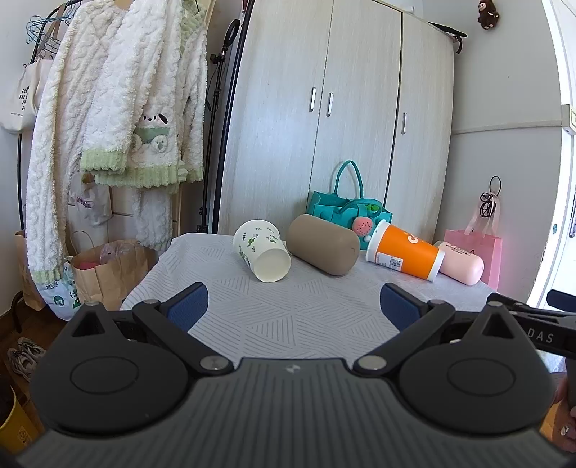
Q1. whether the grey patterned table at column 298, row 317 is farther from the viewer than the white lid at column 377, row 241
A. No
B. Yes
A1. A

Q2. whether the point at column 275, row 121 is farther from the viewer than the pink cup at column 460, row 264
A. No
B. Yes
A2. B

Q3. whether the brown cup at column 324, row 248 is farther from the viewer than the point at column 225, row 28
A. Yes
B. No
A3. B

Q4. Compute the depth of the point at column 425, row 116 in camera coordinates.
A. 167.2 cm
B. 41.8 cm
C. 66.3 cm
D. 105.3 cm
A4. D

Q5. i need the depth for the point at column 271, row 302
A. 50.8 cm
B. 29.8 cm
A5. B

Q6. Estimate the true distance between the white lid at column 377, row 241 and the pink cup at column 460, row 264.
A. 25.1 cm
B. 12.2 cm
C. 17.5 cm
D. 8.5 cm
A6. C

